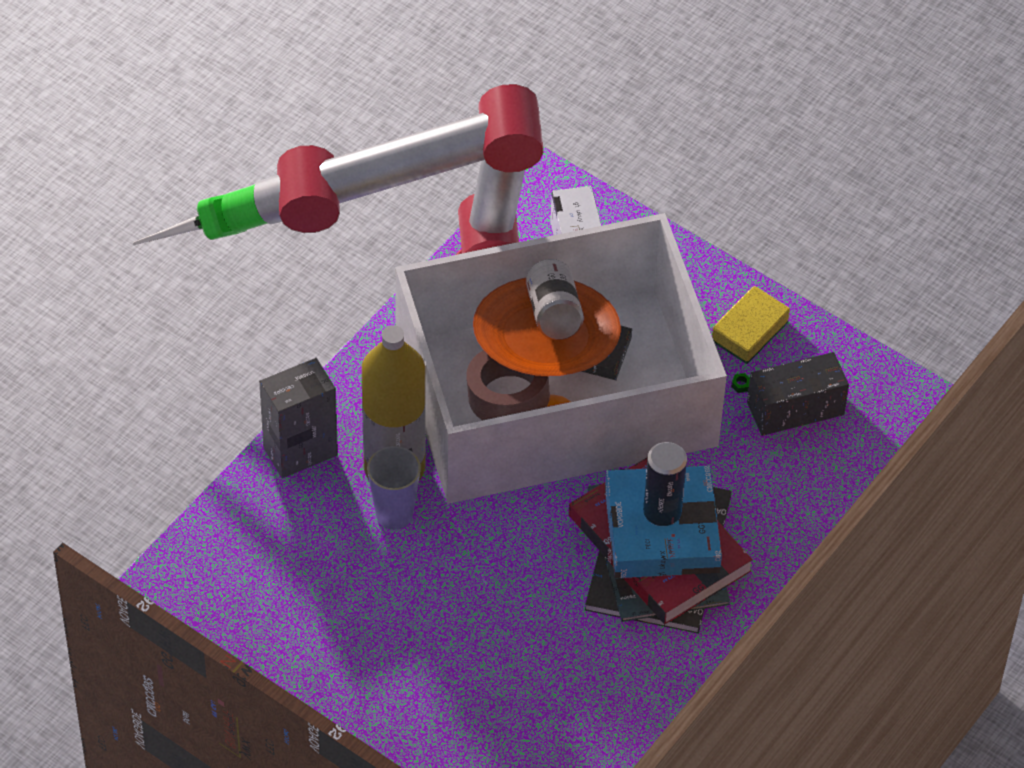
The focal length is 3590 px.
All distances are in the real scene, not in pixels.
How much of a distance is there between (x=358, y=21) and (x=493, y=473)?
170.3 centimetres

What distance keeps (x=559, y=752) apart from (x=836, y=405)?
68.8 centimetres

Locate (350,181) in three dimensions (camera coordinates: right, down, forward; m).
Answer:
(-0.225, -0.282, 4.999)

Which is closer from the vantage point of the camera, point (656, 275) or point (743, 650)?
point (743, 650)

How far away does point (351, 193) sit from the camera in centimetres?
500.9

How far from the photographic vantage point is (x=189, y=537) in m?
5.020

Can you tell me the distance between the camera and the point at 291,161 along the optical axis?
5.015 m

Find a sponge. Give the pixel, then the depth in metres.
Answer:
[750, 324], 5.218 metres

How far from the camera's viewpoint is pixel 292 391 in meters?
4.970

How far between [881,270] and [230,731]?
1843mm

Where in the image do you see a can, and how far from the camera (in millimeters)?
[554, 299], 5014 millimeters

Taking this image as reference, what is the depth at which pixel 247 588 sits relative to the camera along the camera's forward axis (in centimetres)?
497.2

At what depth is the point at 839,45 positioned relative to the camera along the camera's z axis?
6.511 meters

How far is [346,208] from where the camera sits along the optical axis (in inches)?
246.62

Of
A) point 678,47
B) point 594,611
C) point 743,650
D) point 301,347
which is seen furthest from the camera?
point 678,47

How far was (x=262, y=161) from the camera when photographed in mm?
6323

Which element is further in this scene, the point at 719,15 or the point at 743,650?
the point at 719,15

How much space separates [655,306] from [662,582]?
0.519 meters

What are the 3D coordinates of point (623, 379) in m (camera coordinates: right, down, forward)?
(0.161, -0.007, 5.193)
